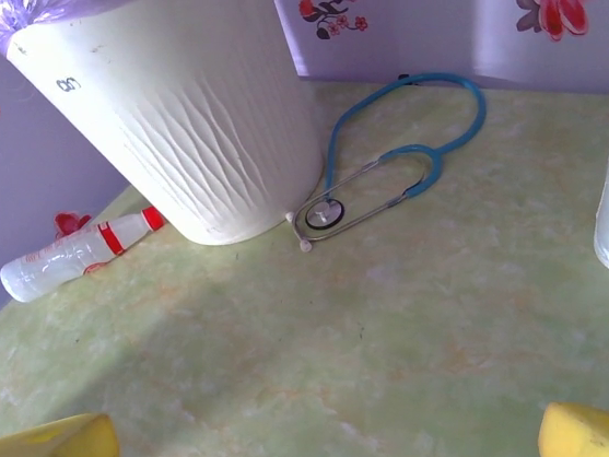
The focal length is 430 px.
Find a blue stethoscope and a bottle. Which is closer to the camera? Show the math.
Blue stethoscope: pixel (327, 212), depth ≈ 48.4 cm
Bottle: pixel (79, 254), depth ≈ 54.4 cm
Comparison: 48.4 < 54.4
Closer to the camera: blue stethoscope
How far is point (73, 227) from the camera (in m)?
0.73
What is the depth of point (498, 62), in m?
0.53
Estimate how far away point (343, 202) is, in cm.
49.5
